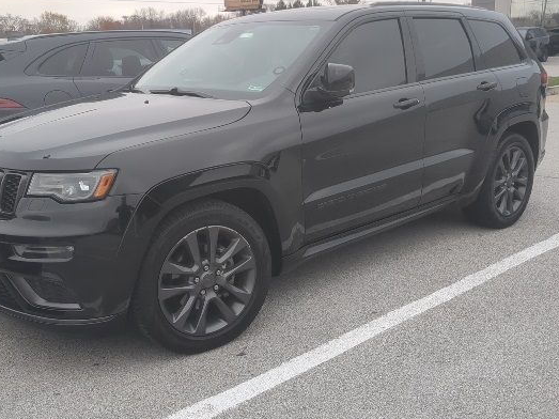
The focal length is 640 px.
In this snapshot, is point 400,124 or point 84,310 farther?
point 400,124

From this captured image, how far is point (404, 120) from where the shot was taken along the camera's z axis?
4239mm

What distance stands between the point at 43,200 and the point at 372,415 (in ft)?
5.75

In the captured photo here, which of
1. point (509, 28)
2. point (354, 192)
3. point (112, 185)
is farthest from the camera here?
point (509, 28)

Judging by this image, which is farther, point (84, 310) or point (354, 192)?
point (354, 192)

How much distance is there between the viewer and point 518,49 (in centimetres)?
549

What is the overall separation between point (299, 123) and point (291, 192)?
40cm

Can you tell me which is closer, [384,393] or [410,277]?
[384,393]

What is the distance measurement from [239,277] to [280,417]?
0.90 meters

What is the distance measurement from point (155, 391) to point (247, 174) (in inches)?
46.1

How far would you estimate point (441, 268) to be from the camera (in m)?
4.56

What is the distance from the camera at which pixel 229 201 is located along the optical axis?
3.42 m

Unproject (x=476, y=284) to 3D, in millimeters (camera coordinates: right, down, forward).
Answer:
(1298, 497, 4249)

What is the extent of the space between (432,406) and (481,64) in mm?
3073

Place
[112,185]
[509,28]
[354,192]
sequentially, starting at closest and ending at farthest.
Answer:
[112,185] → [354,192] → [509,28]

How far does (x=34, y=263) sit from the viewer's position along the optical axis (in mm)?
2859

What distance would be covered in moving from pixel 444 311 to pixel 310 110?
1.44 metres

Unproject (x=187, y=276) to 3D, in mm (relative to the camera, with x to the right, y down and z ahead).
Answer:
(-466, 339, 3225)

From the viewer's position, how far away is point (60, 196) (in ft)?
9.40

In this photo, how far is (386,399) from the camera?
9.61ft

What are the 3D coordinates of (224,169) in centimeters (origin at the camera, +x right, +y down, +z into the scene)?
(-28, -20, 323)

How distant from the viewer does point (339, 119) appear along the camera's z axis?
151 inches

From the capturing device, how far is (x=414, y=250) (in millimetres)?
4934
